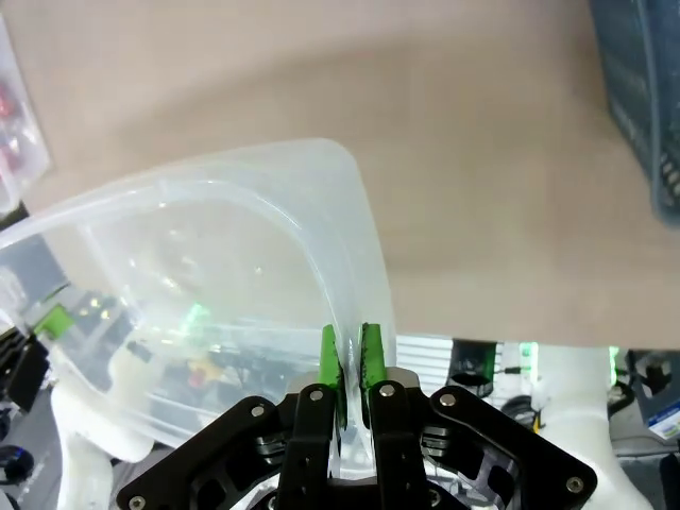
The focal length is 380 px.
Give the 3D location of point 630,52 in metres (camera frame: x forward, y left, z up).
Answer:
(0.142, -0.157, 0.114)

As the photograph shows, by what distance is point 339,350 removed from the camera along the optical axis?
12.9 cm

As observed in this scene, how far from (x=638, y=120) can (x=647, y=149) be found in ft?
0.075

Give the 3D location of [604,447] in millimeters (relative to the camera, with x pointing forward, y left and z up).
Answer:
(376, -343, -240)

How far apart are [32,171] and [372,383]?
2.136ft

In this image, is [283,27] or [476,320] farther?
[476,320]

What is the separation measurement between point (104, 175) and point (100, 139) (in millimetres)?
58

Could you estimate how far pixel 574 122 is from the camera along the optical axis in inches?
9.88

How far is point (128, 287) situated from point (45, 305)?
93 mm

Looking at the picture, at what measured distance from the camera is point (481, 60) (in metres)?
0.248

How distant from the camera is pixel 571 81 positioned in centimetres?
23.2

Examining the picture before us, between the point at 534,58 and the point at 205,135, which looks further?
the point at 205,135

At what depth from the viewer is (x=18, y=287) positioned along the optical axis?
9.94 inches

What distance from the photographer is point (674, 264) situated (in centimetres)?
28.3

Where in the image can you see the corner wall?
[318,211]

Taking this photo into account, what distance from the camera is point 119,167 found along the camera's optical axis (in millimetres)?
436

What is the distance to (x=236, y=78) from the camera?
0.317 m

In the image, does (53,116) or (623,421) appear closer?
(53,116)
